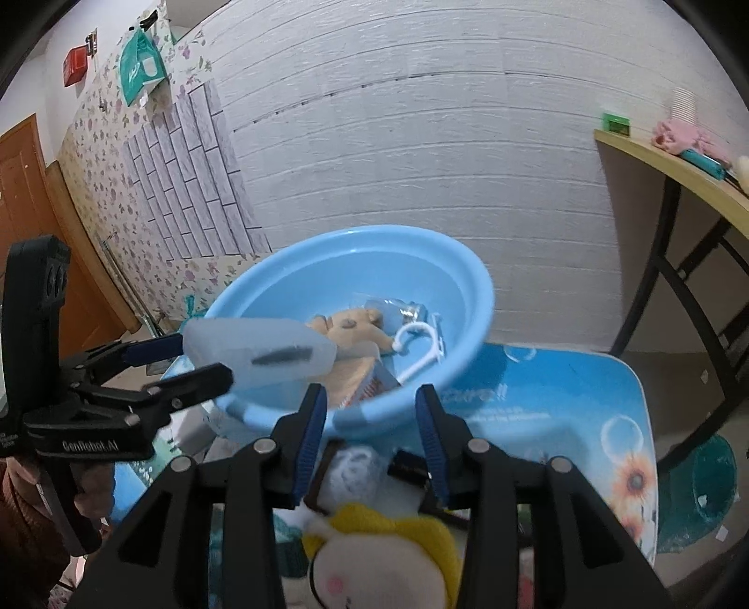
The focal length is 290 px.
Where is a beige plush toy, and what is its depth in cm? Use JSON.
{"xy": [349, 326], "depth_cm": 26.8}
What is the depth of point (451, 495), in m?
0.065
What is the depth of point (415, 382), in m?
0.146
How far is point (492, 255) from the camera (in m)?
0.656
